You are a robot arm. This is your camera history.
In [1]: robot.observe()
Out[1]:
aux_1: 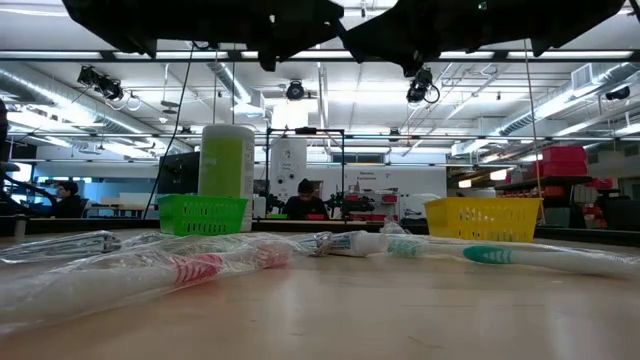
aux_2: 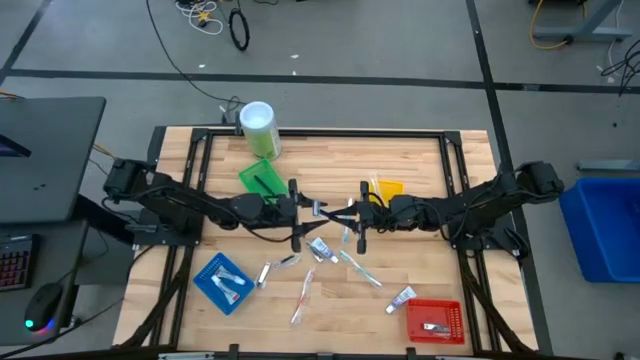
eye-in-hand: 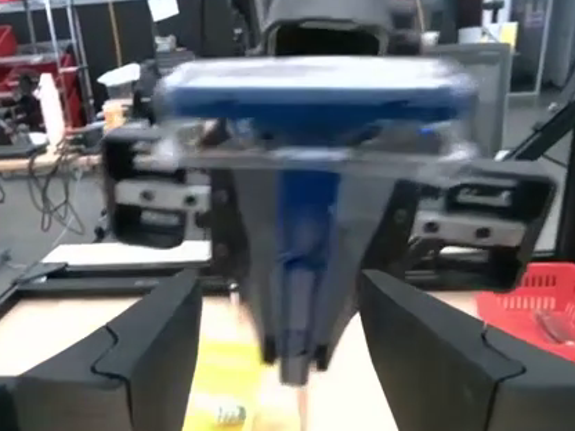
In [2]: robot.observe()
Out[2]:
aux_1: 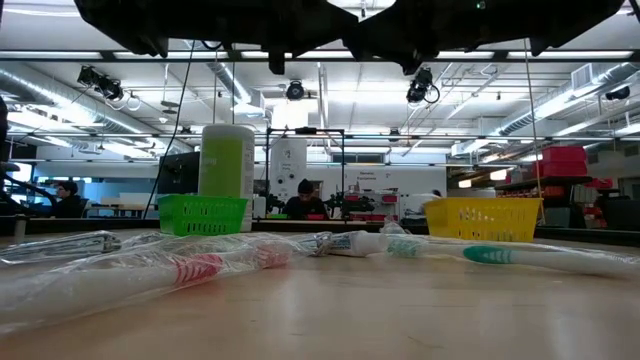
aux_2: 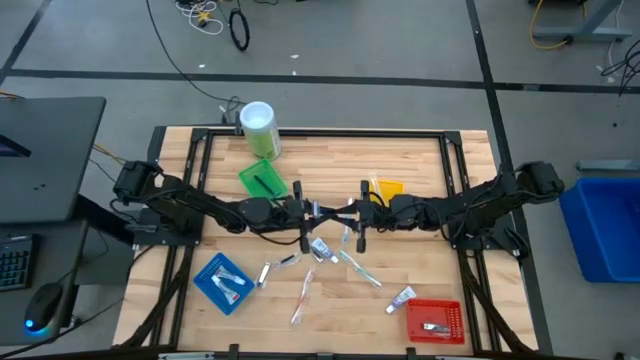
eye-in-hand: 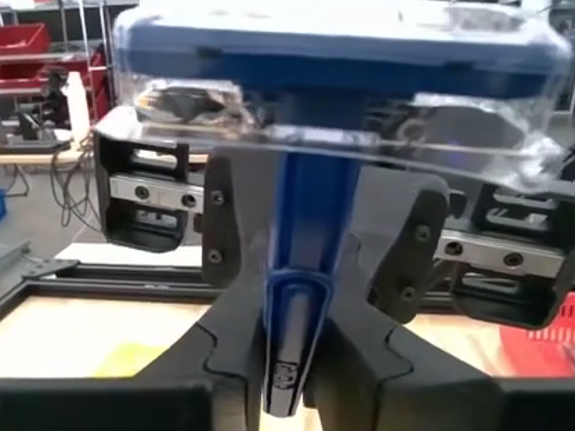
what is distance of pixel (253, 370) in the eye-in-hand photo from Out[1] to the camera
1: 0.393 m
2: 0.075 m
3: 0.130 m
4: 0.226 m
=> 1: 0.393 m
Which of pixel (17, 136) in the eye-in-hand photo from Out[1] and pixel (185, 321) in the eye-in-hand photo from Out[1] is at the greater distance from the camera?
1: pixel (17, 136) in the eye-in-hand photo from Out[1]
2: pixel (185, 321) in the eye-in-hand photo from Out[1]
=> 1: pixel (17, 136) in the eye-in-hand photo from Out[1]
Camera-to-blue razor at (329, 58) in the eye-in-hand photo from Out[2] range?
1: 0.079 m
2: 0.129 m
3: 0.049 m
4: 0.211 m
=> 3: 0.049 m
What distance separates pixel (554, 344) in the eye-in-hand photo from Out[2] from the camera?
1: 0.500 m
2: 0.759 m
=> 1: 0.500 m
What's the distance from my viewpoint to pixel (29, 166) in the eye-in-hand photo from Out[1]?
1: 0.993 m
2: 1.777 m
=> 2: 1.777 m
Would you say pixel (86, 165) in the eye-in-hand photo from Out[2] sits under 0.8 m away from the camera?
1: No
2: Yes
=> 1: No
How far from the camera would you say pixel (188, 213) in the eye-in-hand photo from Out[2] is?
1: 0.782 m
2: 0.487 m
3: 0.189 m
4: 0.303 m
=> 3: 0.189 m
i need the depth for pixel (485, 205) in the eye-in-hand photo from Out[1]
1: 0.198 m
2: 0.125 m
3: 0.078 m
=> 1: 0.198 m
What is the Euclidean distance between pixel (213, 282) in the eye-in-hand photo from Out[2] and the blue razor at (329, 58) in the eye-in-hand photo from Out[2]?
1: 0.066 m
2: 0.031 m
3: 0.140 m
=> 3: 0.140 m
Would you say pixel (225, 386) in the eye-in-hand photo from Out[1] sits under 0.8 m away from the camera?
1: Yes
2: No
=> 1: Yes
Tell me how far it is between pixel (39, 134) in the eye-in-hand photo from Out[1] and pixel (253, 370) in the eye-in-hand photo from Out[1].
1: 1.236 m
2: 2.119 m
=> 2: 2.119 m
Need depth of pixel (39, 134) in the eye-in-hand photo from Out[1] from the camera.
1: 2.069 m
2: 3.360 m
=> 1: 2.069 m
